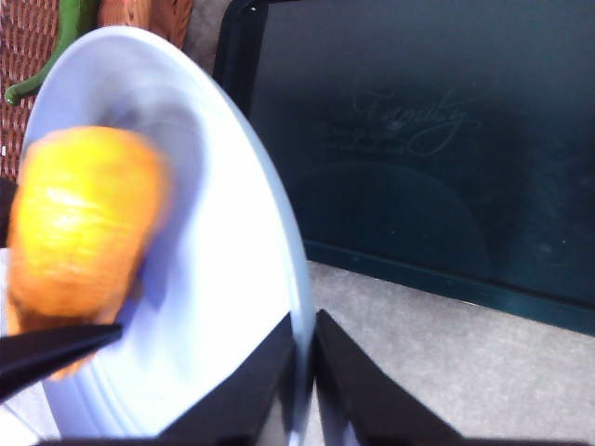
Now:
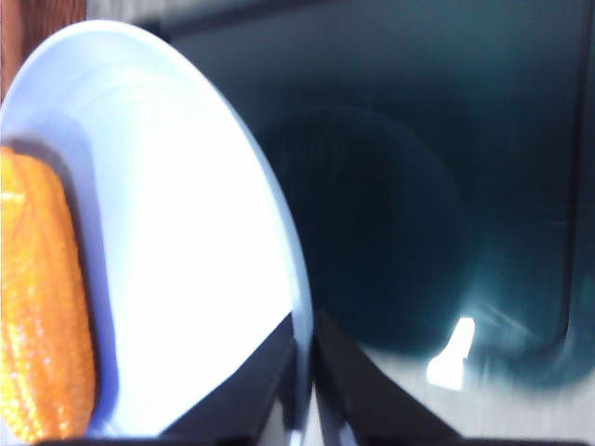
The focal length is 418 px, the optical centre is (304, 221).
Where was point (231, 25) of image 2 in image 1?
out of view
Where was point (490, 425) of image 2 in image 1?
[580, 378]
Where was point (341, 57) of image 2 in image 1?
[476, 25]
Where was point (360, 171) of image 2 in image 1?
[480, 131]
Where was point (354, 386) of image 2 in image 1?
on the gripper
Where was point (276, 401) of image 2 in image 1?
on the gripper
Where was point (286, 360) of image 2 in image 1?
on the gripper
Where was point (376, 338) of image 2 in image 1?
[473, 290]
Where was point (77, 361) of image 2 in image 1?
hidden
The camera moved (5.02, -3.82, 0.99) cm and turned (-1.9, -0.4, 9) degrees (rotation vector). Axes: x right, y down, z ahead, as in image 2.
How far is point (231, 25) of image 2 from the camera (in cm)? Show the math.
Same point in image 1: out of view, so can't triangulate
Depth by eye: about 21.8 cm
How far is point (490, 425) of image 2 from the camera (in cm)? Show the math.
Same point in image 1: (580, 378)
Lens distortion: small
Without the rotation = (580, 378) rotated by (1.9, 0.4, -9) degrees = (601, 318)
Parallax in x = 601 - 490 = 111 px
Pixels from centre = 601 - 304 = 297 px
Depth = (focal length * move right - pixels from centre * move ahead) / parallax = (418 * 5.02 - 297 * 0.99) / 111 = (2098.36 - 294.03) / 111 = 1804.33 / 111 = 16.3 cm
